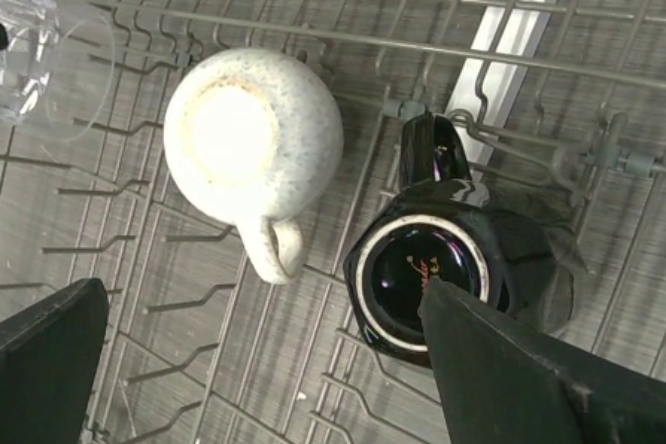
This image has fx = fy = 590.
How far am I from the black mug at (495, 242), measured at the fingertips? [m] 0.085 m
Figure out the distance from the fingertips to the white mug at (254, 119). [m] 0.149 m
